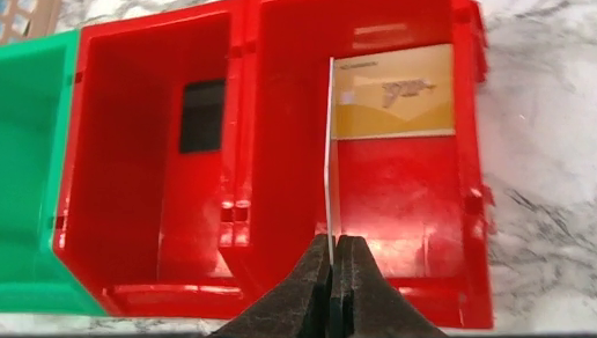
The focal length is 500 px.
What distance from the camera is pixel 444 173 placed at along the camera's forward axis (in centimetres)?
28.8

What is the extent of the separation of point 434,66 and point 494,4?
55 mm

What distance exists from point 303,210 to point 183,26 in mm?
128

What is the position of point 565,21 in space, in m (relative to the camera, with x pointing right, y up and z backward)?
(0.157, 0.087, -0.279)

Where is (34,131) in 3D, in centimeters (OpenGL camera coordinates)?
(-20.3, 2.9, -41.7)

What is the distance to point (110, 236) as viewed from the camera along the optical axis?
0.331 meters

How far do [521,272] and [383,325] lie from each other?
214 mm

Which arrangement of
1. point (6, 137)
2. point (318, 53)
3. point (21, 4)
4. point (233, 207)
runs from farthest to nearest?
point (21, 4) → point (6, 137) → point (318, 53) → point (233, 207)

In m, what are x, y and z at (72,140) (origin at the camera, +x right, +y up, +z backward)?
(-0.131, 0.016, -0.313)

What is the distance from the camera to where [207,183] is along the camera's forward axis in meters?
0.359

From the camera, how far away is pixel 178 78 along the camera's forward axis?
1.239 ft

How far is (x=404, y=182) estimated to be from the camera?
297mm

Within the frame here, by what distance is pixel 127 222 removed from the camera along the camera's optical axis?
1.125 ft

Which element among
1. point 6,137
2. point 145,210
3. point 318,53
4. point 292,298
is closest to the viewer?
point 292,298

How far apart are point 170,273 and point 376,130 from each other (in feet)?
0.567

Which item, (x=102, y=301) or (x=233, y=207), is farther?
(x=102, y=301)

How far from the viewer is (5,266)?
0.391m

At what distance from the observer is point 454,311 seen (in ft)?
0.777

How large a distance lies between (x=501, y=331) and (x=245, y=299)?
0.142 metres

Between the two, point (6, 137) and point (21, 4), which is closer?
point (6, 137)

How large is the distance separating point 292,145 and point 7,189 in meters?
0.234

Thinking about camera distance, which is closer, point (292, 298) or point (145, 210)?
point (292, 298)

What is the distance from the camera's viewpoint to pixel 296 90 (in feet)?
0.998
